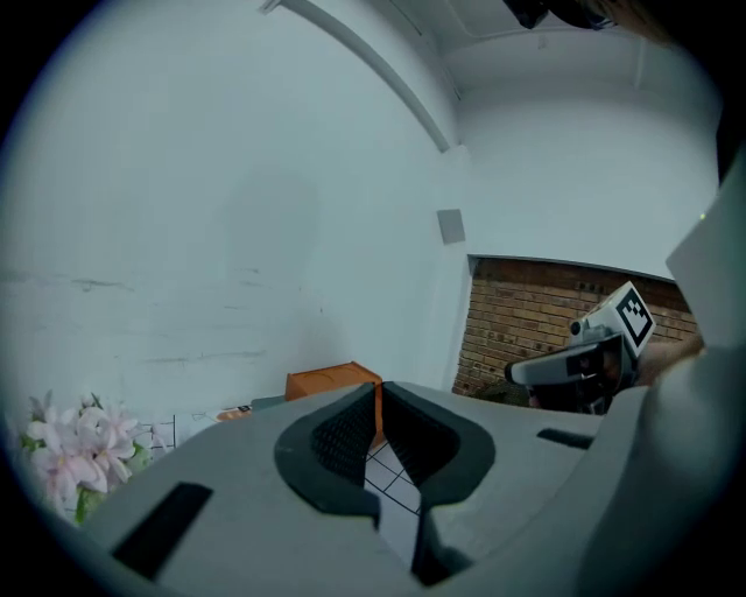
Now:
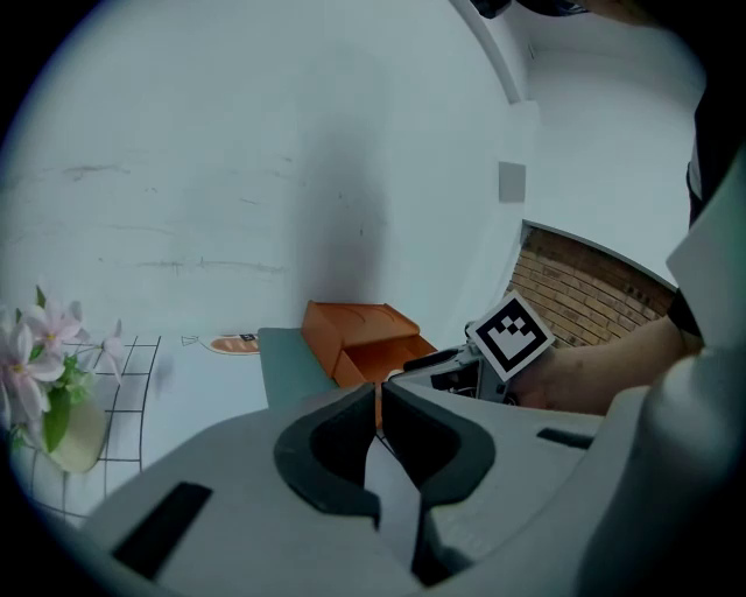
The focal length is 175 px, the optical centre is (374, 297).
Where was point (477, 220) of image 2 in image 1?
[424, 268]
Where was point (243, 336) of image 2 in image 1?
[240, 408]
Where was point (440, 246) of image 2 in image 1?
[392, 301]
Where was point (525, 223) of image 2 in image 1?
[470, 256]
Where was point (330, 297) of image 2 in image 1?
[304, 366]
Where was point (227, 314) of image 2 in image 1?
[225, 392]
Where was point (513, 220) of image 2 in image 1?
[458, 258]
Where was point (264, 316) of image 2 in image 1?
[252, 391]
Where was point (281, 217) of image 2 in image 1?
[256, 315]
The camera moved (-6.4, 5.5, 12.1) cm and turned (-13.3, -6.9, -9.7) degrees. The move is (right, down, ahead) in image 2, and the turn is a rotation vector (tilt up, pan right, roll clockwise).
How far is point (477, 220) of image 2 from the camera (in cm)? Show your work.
Same point in image 1: (424, 268)
Lens distortion: too large to triangulate
Depth by eye ~ 75.2 cm
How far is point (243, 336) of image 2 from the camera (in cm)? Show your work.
Same point in image 1: (240, 408)
Lens distortion: too large to triangulate
Depth by eye ~ 31.4 cm
